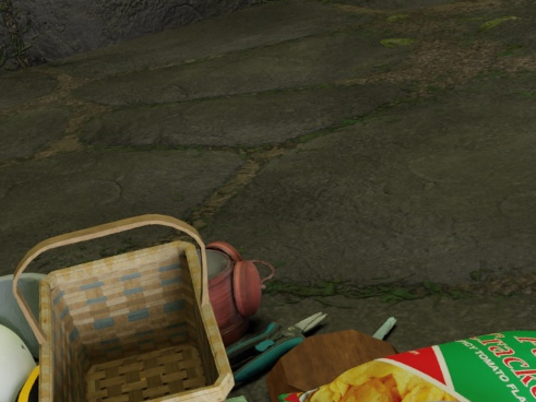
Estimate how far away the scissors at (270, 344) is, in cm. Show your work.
Opposite edges: (233, 368), (326, 313)
Actual size across the line of sight ≈ 10.3 cm
Size in the image = √((326 − 233)² + (368 − 313)²) = 108 px
Focal length ≈ 1000 px
Depth = focal length × actual size / size in the image = 1000 × 10.3 / 108 = 95.4 cm
